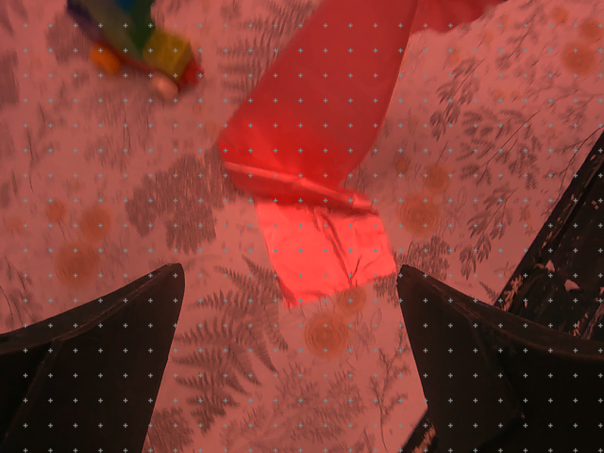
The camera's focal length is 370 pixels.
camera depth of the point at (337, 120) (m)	0.303
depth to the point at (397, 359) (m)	0.341
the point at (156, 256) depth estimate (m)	0.342
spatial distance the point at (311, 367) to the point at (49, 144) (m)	0.326
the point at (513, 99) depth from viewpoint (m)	0.391
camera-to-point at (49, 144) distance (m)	0.353
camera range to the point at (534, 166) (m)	0.380
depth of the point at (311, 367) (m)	0.335
